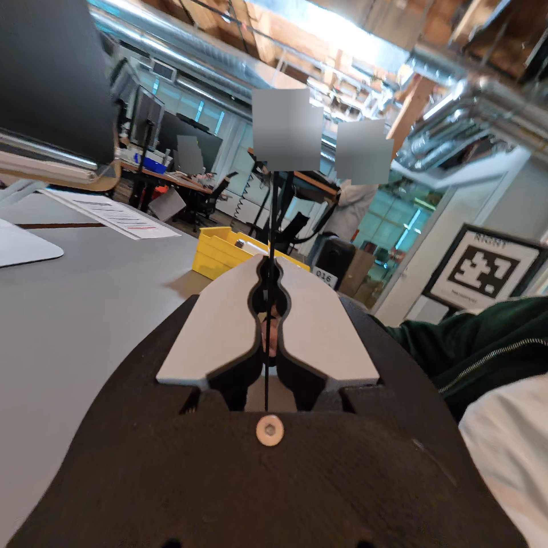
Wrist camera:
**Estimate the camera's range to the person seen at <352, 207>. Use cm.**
Depth: 194.7 cm.

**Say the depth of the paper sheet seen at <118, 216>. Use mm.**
Roughly 655 mm from the viewpoint.

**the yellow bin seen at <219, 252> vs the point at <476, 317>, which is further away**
The yellow bin seen at <219, 252> is farther.

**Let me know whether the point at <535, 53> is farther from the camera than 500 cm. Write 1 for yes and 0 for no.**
0

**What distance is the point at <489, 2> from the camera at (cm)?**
184.5 cm or so.

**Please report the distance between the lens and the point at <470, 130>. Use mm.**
Around 2684 mm.

